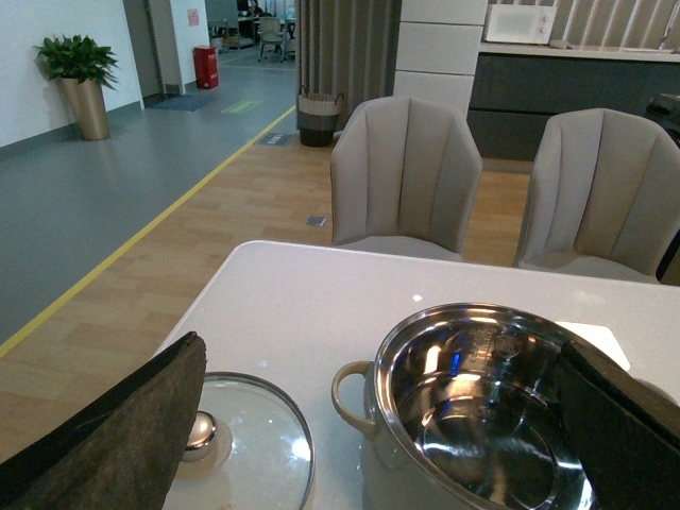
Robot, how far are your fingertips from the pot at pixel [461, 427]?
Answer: about 401mm
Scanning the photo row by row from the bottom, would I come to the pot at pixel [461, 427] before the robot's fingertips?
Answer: yes
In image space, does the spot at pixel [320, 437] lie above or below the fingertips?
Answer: below
